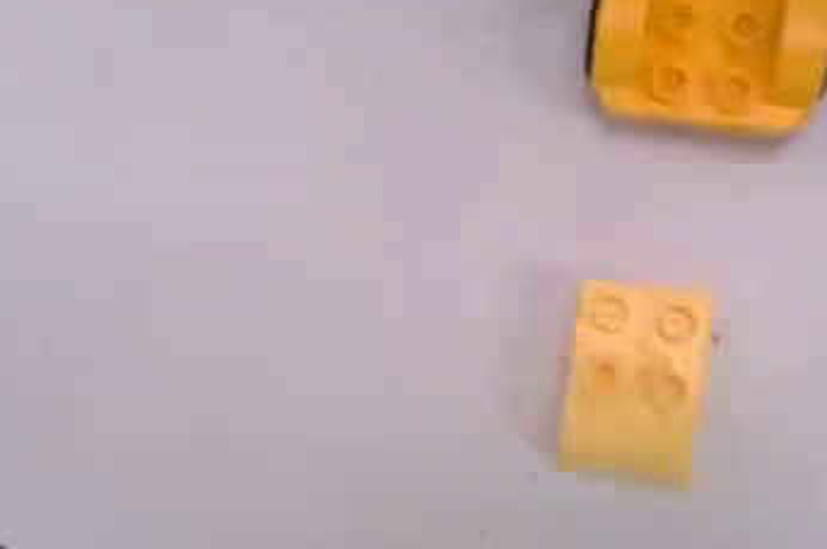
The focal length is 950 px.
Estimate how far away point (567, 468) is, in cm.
24.2
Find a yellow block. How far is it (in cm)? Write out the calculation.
Position in the image: (640, 338)
Edge pixels: (623, 469), (650, 288)
Span in pixels = sqrt((650 - 623)^2 + (469 - 288)^2) = 183 px
Actual span: about 4.4 cm
Depth = focal length * actual span / span in pixels = 950 * 4.4 / 183 = 22.8 cm
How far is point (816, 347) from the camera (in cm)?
23.9
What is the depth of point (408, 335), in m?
0.253
